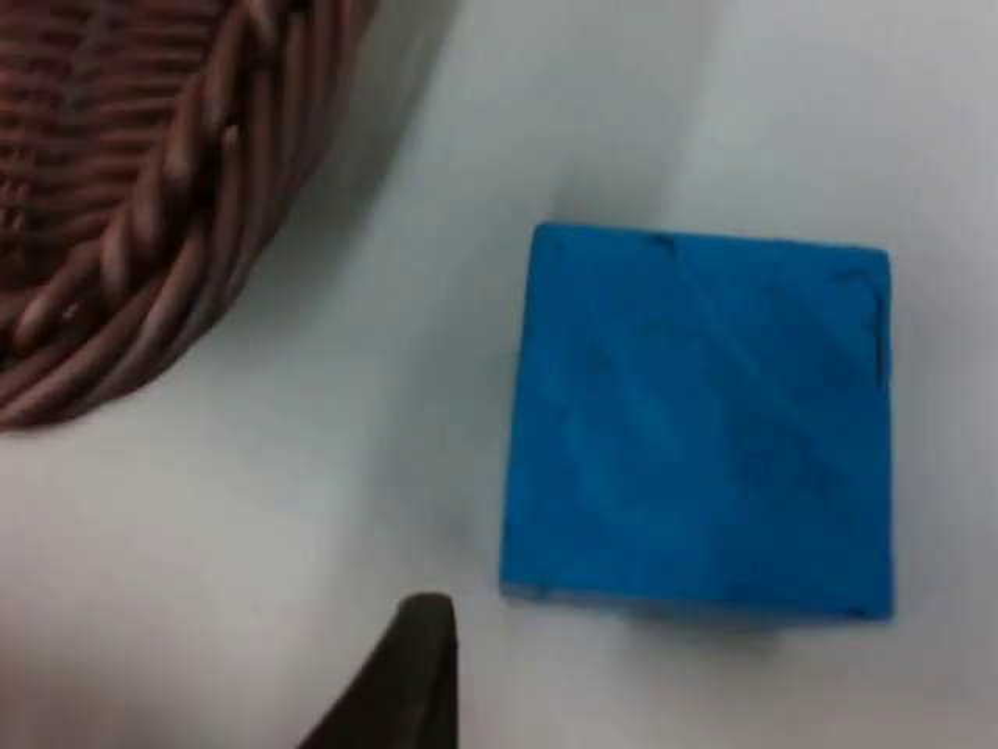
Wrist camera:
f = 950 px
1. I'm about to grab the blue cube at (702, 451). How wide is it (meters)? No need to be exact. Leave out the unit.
0.05
